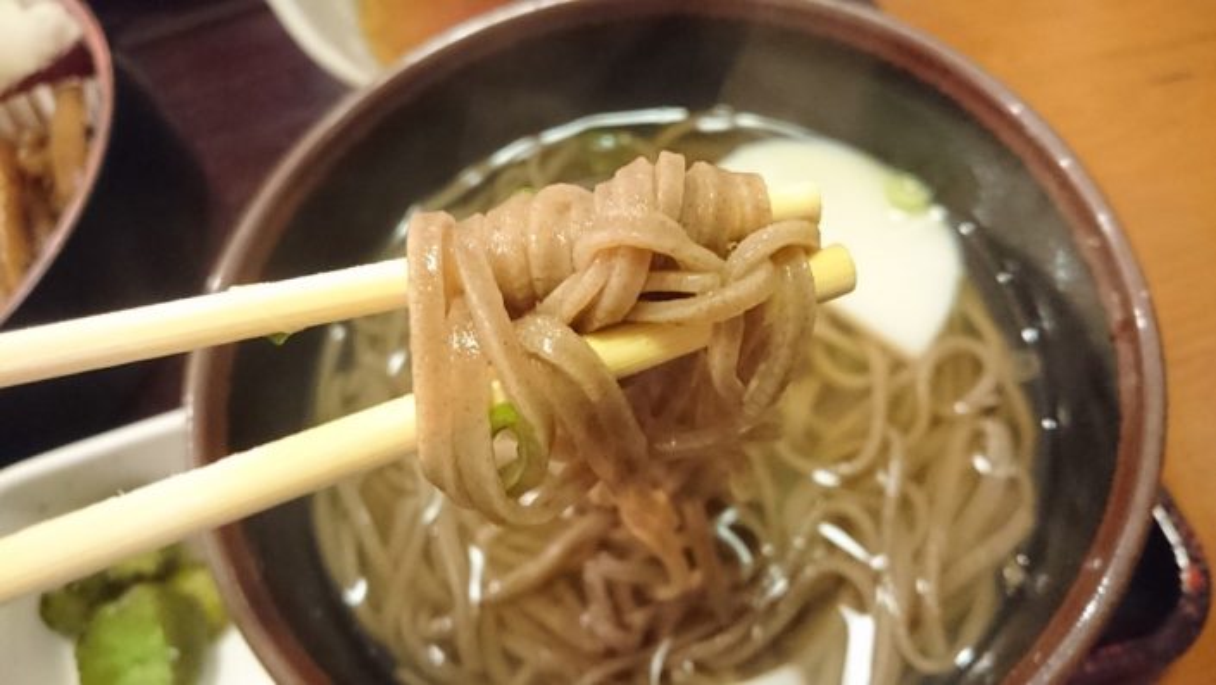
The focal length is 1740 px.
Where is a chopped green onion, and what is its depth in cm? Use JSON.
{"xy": [525, 451], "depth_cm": 19.4}
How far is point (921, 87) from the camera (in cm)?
24.9
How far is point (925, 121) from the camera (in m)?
0.256
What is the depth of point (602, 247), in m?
0.191
